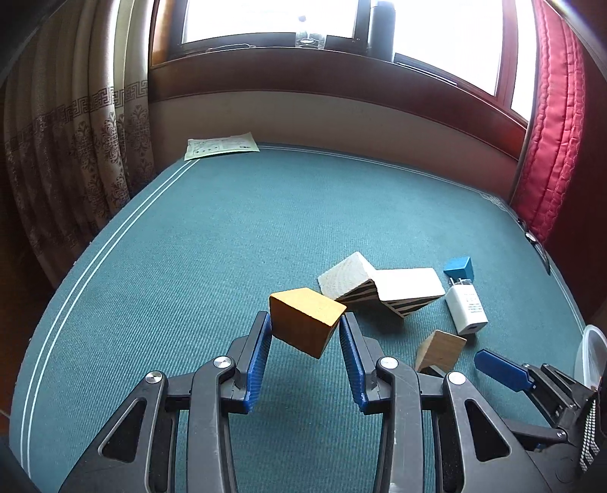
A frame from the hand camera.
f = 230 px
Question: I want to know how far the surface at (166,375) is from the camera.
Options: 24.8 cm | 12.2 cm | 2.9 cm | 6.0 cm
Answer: 12.2 cm

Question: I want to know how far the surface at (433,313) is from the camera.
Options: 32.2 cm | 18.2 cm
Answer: 18.2 cm

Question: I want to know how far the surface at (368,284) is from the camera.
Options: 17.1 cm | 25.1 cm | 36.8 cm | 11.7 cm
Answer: 17.1 cm

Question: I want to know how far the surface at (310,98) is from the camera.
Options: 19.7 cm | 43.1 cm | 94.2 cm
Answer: 43.1 cm

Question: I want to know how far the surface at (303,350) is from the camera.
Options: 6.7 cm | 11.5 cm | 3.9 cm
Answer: 11.5 cm

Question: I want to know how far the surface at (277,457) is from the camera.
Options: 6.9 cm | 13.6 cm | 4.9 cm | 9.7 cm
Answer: 9.7 cm

